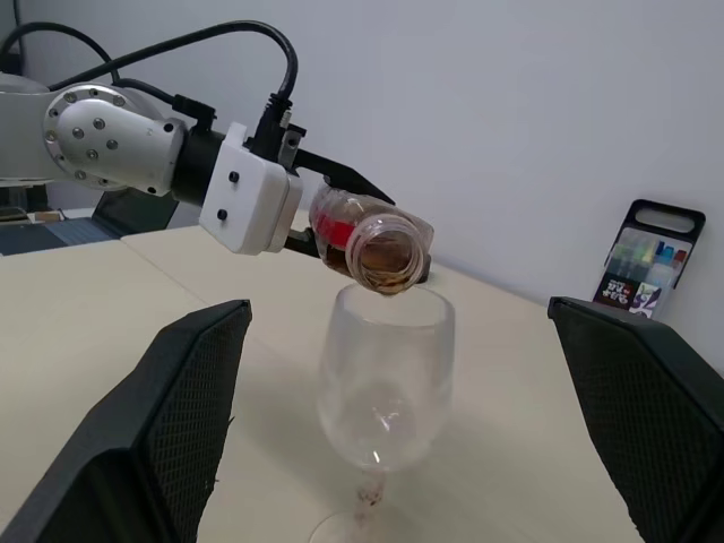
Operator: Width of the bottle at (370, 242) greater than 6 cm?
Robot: Nope.
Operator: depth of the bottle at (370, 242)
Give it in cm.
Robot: 21.3 cm.
